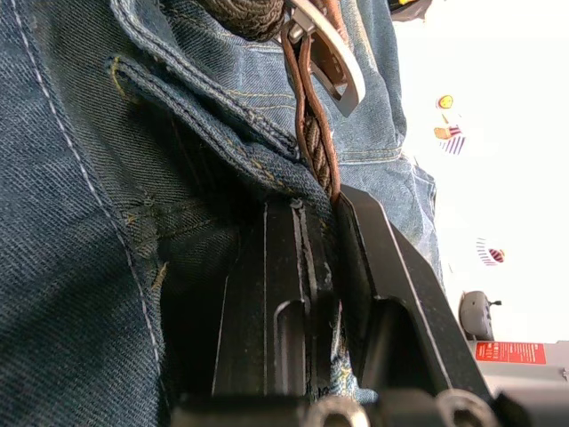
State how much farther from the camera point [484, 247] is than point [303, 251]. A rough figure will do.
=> 49 cm
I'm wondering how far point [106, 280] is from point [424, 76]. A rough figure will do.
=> 55 cm
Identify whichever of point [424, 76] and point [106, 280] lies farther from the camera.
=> point [424, 76]
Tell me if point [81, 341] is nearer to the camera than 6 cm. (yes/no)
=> no
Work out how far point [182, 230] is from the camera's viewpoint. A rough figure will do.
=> 10 cm
